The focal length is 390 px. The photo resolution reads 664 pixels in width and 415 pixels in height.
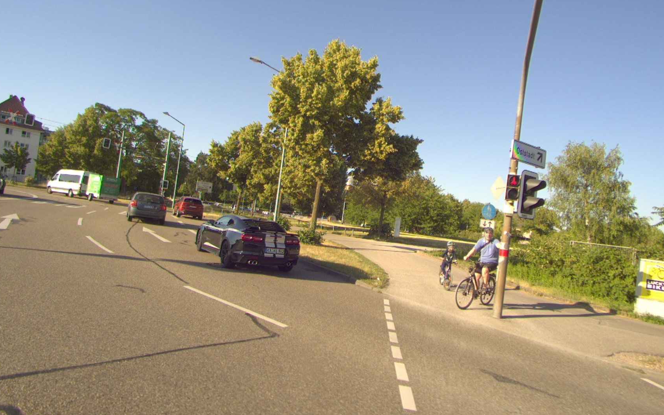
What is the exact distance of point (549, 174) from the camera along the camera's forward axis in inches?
1426

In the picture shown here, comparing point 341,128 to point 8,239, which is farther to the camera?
point 341,128

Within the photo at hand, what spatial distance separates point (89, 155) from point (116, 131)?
15365 millimetres

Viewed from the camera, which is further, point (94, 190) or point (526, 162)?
point (94, 190)

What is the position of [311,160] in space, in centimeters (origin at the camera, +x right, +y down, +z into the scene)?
(-93, -206, 1779)

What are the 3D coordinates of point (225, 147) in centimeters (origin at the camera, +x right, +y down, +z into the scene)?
(-1028, -562, 3772)

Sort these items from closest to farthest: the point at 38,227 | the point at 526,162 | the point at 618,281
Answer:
1. the point at 526,162
2. the point at 38,227
3. the point at 618,281

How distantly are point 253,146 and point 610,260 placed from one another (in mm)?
22833

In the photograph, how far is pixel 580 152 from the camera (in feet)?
112

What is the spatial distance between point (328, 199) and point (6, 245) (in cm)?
3249

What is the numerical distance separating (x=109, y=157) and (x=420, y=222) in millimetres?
46103

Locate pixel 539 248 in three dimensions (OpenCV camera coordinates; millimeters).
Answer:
(10825, 2041, 19830)

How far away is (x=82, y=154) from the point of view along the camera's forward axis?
5065 centimetres

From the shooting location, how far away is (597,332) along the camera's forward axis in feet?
26.3

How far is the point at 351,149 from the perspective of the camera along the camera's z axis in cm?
2004

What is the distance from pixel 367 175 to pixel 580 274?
34.8ft

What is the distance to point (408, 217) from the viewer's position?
62813mm

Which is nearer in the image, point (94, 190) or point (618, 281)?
point (618, 281)

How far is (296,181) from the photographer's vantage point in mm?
21467

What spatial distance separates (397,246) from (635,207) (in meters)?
24.0

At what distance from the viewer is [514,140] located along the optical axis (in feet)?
25.3

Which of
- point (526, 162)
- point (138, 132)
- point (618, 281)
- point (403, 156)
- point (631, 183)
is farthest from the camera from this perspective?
point (138, 132)

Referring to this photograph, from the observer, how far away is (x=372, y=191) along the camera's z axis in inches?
1204
